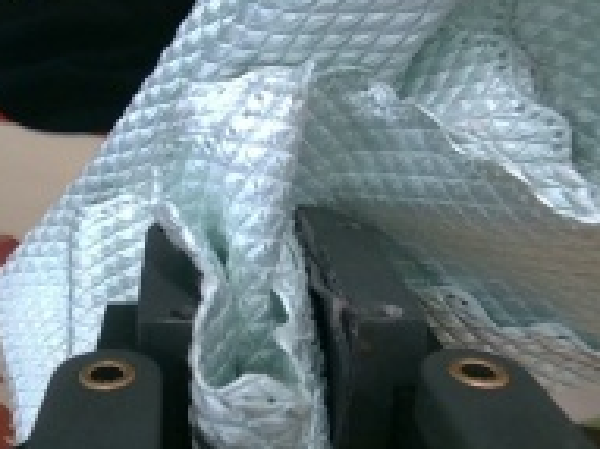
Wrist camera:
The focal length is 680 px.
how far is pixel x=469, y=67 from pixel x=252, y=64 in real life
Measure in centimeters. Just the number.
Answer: 2.8
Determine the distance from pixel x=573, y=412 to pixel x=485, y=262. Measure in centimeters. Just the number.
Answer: 6.5
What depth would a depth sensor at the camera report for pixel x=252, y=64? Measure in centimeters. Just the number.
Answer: 8.8
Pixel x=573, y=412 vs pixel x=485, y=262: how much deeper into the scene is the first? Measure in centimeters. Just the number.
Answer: 4.7
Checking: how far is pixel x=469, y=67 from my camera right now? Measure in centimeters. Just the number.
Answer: 9.3
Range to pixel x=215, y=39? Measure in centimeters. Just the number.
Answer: 8.8
